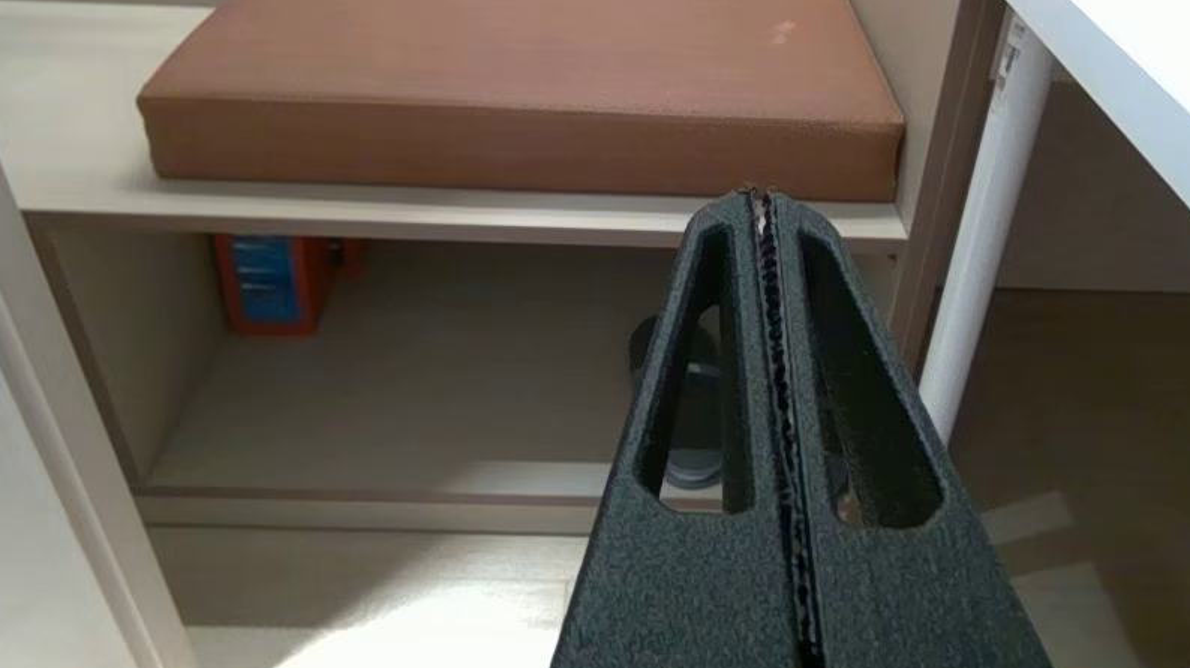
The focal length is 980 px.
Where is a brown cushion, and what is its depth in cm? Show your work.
Location: (523, 63)
Edges: (170, 56), (885, 81)
Apparent size = sqrt((885 - 170)**2 + (81 - 56)**2) = 715 px
Actual size ~ 69.1 cm
Depth = focal length * actual size / apparent size = 980 * 69.1 / 715 = 94.7 cm
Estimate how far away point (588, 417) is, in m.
1.195
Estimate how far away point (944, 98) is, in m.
0.807
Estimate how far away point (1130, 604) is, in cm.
108.6
